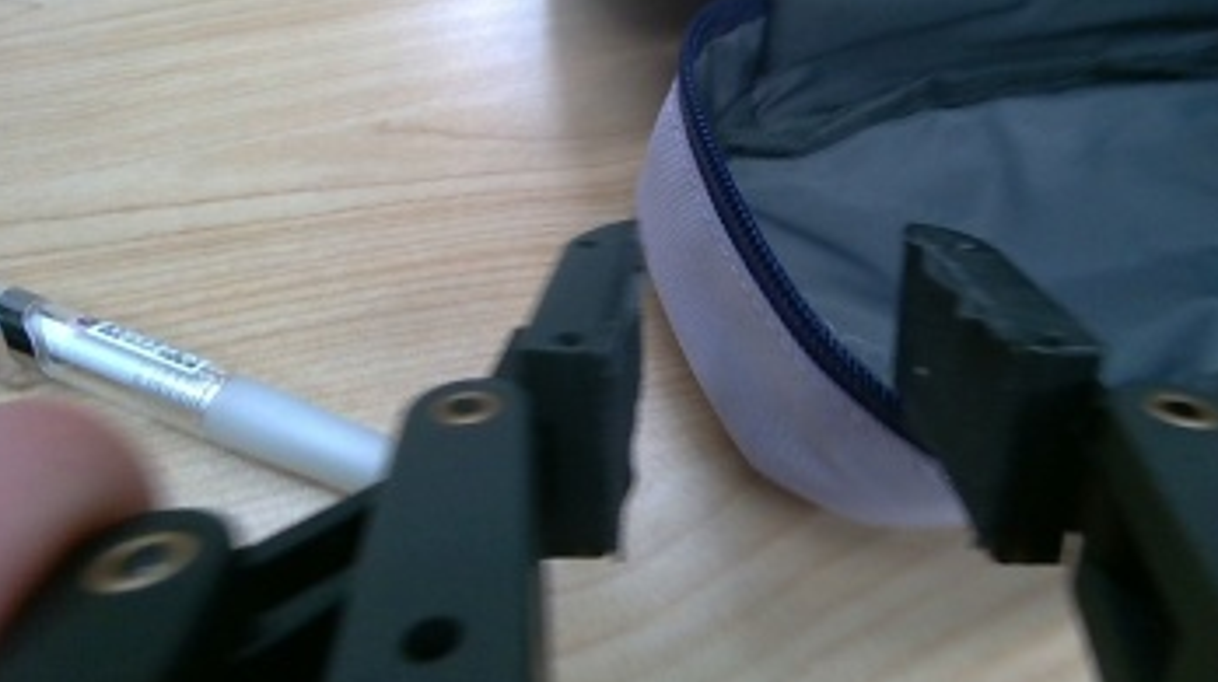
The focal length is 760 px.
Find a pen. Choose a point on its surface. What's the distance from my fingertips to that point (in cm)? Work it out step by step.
Where the fingertips would meet: pixel (764, 286), depth ≈ 11.2 cm
Pen: pixel (166, 375), depth ≈ 12.7 cm
Ahead = object depth - fingertip depth = 12.7 - 11.2 = 1.5 cm
Right of the fingertips ≈ -9.9 cm
Down from the fingertips ≈ 1.5 cm
Total distance = √(ahead² + right² + down²) = √(1.5² + (-9.9)² + 1.5²) = 10.1 cm
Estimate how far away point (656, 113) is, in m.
0.18
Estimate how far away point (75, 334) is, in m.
0.13
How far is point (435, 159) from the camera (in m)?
0.17
